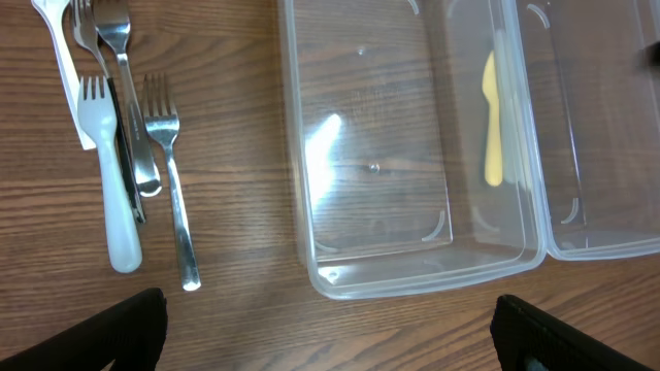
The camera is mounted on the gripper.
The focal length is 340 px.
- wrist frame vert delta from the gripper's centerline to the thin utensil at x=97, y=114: Up by 0.3 inches.
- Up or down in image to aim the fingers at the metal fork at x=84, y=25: Up.
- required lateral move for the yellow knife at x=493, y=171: Right.
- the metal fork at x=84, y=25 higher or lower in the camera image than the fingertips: Higher.
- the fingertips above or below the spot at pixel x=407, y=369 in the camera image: Above.
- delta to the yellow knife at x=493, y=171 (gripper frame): Right by 7.0 inches / down by 2.9 inches / forward by 10.4 inches.
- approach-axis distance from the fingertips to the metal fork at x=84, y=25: 8.9 inches.
